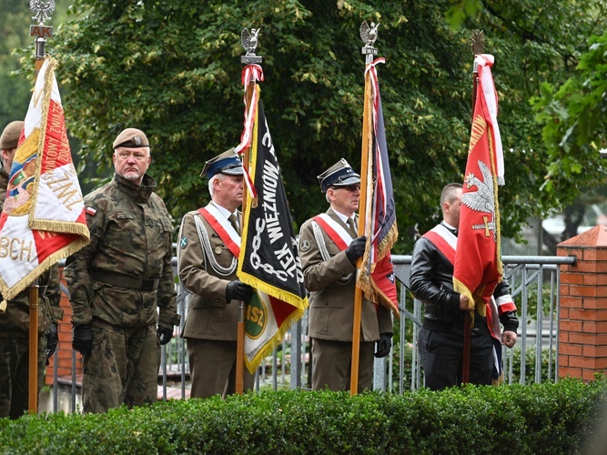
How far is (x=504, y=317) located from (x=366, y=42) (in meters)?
2.43

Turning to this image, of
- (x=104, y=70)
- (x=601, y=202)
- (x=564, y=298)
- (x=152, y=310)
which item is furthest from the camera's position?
(x=601, y=202)

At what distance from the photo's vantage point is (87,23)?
2529cm

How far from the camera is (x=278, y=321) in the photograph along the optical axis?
492 inches

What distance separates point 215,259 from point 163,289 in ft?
1.33

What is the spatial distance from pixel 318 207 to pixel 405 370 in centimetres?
445

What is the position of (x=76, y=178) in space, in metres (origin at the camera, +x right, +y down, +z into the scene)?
(-1.41, -0.30, 11.73)

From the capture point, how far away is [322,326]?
44.1 feet

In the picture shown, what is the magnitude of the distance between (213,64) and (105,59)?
1.98 metres

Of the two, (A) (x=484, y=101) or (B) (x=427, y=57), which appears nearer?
(A) (x=484, y=101)

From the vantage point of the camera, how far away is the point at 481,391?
41.0 feet

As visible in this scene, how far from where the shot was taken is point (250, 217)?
1236cm

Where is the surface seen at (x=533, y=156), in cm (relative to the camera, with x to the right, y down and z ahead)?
(325, -101, 2676)

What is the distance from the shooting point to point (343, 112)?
23.5m

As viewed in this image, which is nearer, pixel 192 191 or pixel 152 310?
pixel 152 310

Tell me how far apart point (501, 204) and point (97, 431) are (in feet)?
62.2

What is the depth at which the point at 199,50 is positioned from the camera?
2376 centimetres

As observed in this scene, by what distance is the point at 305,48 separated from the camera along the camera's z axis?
77.8 ft

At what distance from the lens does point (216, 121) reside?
24043 mm

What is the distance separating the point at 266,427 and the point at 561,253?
770cm

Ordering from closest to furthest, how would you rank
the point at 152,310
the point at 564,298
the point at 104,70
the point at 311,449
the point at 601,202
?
the point at 311,449
the point at 152,310
the point at 564,298
the point at 104,70
the point at 601,202

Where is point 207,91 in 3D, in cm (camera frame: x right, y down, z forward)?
(-125, -177, 2456)
